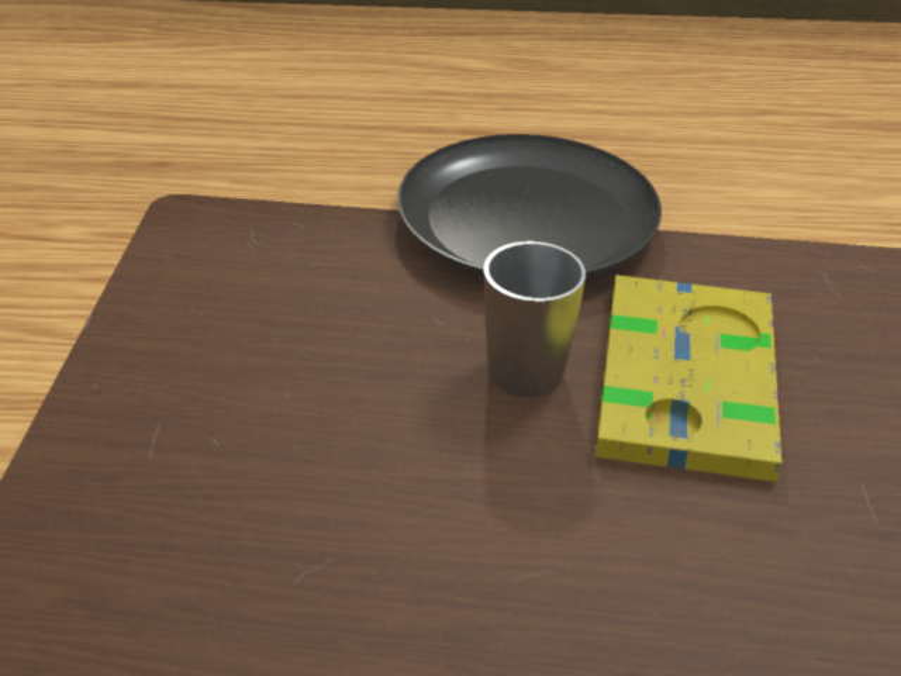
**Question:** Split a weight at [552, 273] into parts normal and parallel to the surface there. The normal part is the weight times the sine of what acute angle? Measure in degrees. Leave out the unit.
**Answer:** 3

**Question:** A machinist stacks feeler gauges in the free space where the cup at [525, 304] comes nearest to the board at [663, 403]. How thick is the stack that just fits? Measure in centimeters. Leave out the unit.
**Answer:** 2.0

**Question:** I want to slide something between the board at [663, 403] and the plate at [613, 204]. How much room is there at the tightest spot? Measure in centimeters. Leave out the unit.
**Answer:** 0.5

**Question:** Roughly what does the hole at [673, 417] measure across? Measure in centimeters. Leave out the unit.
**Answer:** 2.8

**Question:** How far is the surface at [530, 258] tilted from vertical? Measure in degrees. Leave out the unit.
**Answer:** 2

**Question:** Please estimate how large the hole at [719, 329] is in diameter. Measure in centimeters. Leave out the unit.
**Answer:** 4.3

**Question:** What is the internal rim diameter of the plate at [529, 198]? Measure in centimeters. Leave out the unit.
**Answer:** 15.7

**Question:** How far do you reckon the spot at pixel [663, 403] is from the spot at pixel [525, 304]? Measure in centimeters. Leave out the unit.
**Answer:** 9.0

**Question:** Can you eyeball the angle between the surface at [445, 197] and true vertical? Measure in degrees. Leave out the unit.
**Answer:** 89

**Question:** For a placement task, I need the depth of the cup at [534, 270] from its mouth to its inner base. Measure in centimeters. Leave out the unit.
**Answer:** 5.9

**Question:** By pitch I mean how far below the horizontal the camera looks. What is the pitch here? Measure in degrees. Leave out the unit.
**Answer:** 39

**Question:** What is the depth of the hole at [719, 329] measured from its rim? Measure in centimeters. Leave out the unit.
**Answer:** 0.4

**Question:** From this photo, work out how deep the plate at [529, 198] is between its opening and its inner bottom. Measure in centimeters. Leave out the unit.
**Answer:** 1.3

